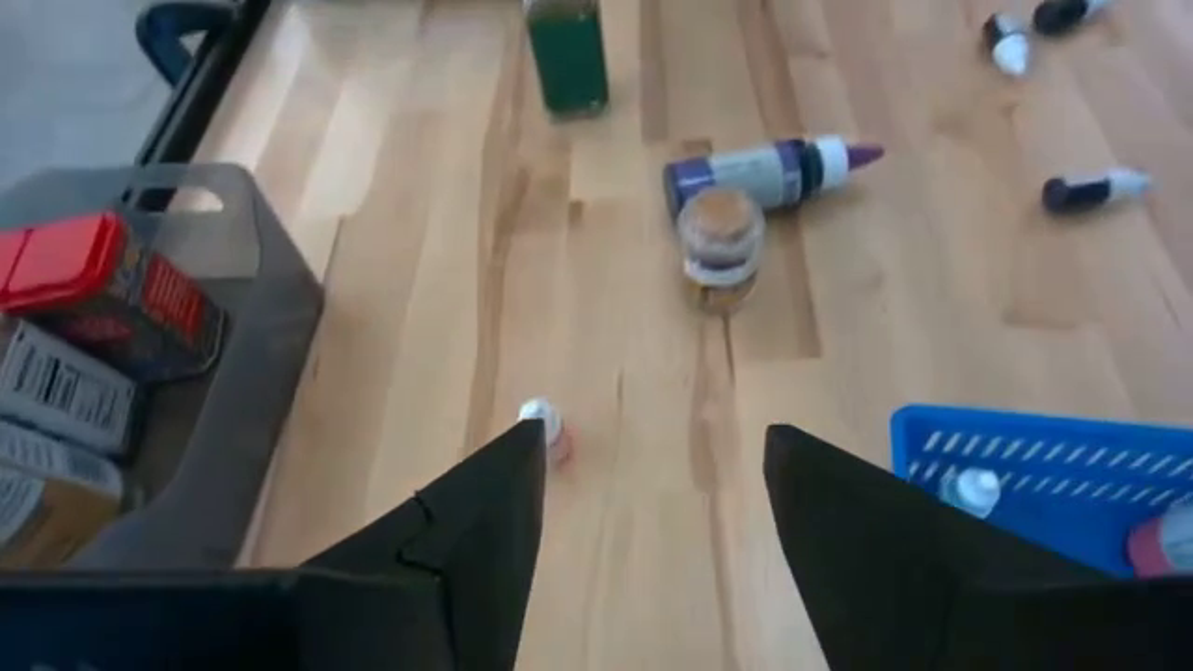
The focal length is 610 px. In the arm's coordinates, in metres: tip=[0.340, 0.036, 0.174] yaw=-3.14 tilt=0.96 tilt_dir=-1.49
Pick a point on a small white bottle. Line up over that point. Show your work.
Small white bottle: at (972, 491)
Spot straight below the gripper: (678, 621)
Gap right in the image: about 0.107 m
Gap up in the image: about 0.031 m
Image right, in the arm's axes = (cos(yaw), sin(yaw)) = (cos(-3.14), sin(-3.14)) = (-1.000, -0.002)
Image up, in the arm's axes = (-sin(yaw), cos(yaw)) = (0.002, -1.000)
Move = gap right * image right + gap up * image up = 0.107 * (-1.000, -0.002) + 0.031 * (0.002, -1.000) = (-0.107, -0.031) m
New position = tip + move = (0.340, 0.036) + (-0.107, -0.031) = (0.233, 0.005) m
Distance to move = sqrt((-0.107)^2 + (-0.031)^2) = 0.111 m
Lined up to begin with (within 0.02 m)? 0.111 >= 0.02, so no
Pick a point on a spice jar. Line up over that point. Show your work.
Spice jar: at (722, 224)
Spot straight below the gripper: (678, 621)
Gap right in the image: about 0.031 m
Gap up in the image: about 0.150 m
Image right, in the arm's axes = (cos(yaw), sin(yaw)) = (cos(-3.14), sin(-3.14)) = (-1.000, -0.002)
Image up, in the arm's axes = (-sin(yaw), cos(yaw)) = (0.002, -1.000)
Move = gap right * image right + gap up * image up = 0.031 * (-1.000, -0.002) + 0.150 * (0.002, -1.000) = (-0.031, -0.150) m
New position = tip + move = (0.340, 0.036) + (-0.031, -0.150) = (0.309, -0.114) m
Distance to move = sqrt((-0.031)^2 + (-0.150)^2) = 0.153 m
Lined up to begin with (within 0.02 m)? 0.153 >= 0.02, so no
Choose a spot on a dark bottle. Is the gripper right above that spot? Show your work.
Dark bottle: at (582, 82)
Spot straight below the gripper: (678, 621)
Gap right in the image: about -0.037 m
Gap up in the image: about 0.299 m
Image right, in the arm's axes = (cos(yaw), sin(yaw)) = (cos(-3.14), sin(-3.14)) = (-1.000, -0.002)
Image up, in the arm's axes = (-sin(yaw), cos(yaw)) = (0.002, -1.000)
Move = gap right * image right + gap up * image up = -0.037 * (-1.000, -0.002) + 0.299 * (0.002, -1.000) = (0.038, -0.299) m
New position = tip + move = (0.340, 0.036) + (0.038, -0.299) = (0.378, -0.263) m
Distance to move = sqrt(0.038^2 + (-0.299)^2) = 0.301 m
Lined up (within 0.02 m)? 0.301 >= 0.02, so no
